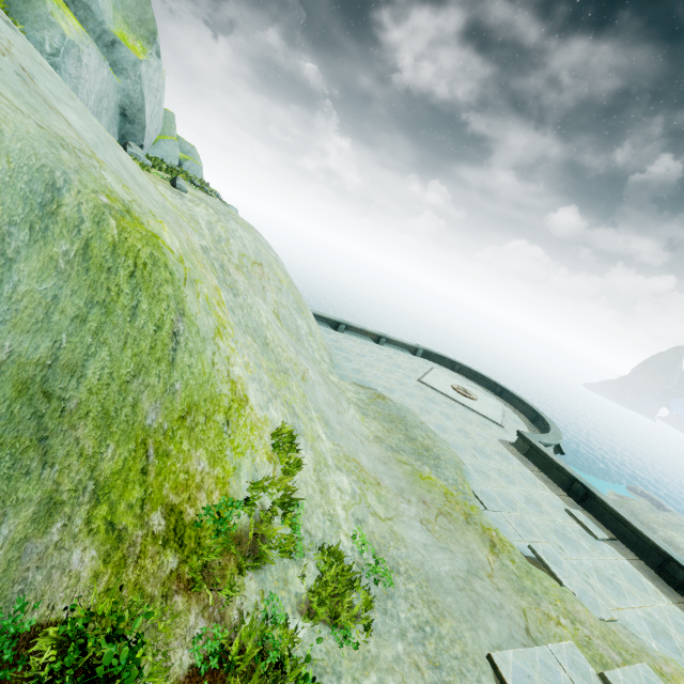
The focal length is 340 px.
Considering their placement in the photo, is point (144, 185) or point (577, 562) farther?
point (577, 562)

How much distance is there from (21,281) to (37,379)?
1.01 metres

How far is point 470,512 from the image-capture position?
9.95 meters

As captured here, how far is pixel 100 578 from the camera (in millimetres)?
3625

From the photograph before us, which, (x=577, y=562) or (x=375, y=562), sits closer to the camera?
(x=375, y=562)

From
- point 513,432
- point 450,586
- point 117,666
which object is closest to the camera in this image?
point 117,666

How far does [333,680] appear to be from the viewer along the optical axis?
4578 mm

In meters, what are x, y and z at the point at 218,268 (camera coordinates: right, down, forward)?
(-2.79, -1.65, 7.72)

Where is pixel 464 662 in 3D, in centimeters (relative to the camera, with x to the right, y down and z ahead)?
(205, 535, 572)

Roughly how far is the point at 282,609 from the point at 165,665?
5.44 ft

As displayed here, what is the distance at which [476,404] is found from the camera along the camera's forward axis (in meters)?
22.2

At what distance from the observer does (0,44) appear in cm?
439

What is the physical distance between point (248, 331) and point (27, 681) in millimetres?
5601

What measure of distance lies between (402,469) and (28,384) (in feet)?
30.6

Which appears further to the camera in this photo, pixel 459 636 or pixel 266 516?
pixel 459 636

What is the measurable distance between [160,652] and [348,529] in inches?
154

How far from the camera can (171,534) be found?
4230 mm

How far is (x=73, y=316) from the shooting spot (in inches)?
146

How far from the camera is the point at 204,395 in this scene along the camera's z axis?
16.0 feet

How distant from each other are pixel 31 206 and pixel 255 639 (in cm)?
572

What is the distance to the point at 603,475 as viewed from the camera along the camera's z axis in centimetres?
7569

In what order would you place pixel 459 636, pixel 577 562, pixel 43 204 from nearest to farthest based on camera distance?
pixel 43 204 → pixel 459 636 → pixel 577 562

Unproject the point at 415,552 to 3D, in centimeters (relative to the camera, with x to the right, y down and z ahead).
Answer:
(162, 463, 755)
